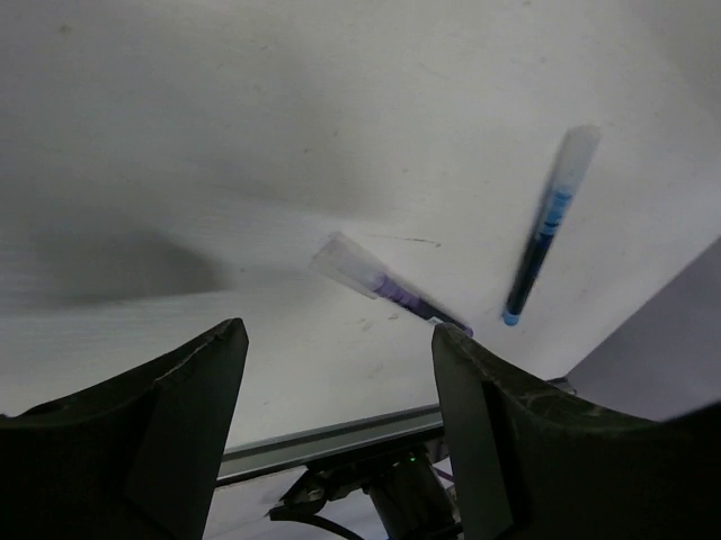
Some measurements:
(1) Which way must you shift to be aligned with the pen seen at (579, 145): left or right?
Solution: right
(2) In the direction the gripper is pointing, how far off is the pen seen at (579, 145)? No need to be exact.
Solution: approximately 9 centimeters
